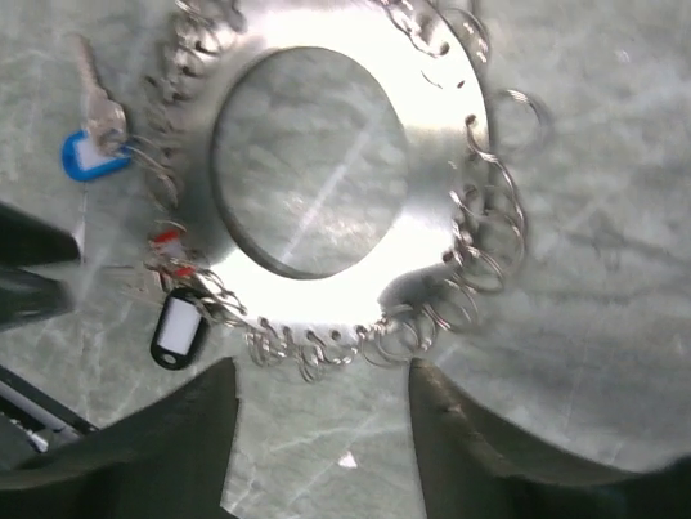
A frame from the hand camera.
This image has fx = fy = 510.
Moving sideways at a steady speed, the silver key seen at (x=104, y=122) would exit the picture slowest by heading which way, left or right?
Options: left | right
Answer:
right
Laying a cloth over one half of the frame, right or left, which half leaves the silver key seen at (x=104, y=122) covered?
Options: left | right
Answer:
left
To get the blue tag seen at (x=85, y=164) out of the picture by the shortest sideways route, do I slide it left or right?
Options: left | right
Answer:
left
